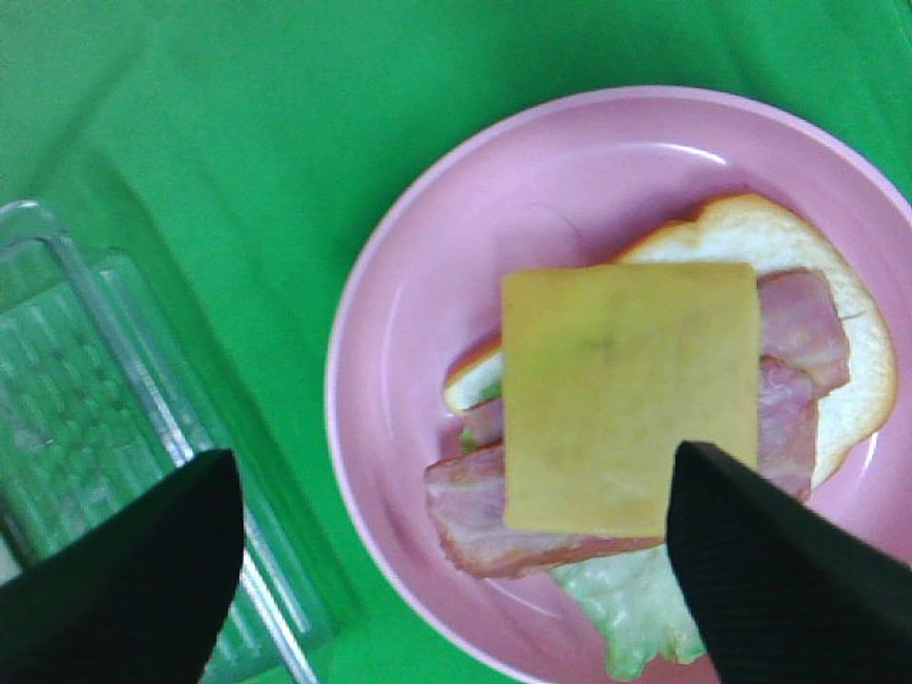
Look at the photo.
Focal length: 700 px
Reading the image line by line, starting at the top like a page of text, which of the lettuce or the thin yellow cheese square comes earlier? the thin yellow cheese square
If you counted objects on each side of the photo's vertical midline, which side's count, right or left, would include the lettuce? right
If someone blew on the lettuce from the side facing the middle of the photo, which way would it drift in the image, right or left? right
